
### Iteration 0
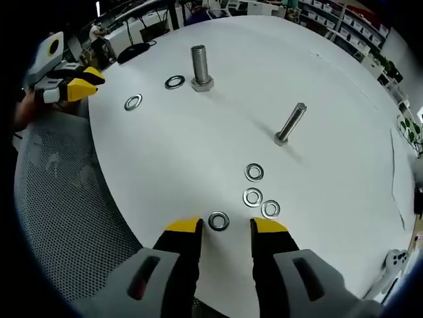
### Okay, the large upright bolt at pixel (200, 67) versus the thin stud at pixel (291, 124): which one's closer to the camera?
the thin stud

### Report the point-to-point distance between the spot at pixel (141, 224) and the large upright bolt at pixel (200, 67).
approx. 8.1 inches

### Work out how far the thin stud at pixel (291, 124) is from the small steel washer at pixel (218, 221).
approx. 4.6 inches


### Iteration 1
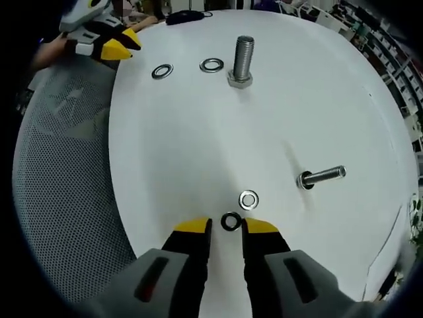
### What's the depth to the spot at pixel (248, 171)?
approx. 5.3 inches

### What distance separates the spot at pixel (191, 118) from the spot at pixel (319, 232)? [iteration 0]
approx. 8.2 inches

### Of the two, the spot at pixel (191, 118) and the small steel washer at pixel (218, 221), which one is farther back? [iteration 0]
the spot at pixel (191, 118)

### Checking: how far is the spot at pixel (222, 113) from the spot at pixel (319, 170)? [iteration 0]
approx. 5.6 inches

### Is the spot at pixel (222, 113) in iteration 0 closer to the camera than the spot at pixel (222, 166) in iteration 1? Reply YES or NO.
NO

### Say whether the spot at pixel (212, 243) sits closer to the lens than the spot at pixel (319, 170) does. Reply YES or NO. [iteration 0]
YES

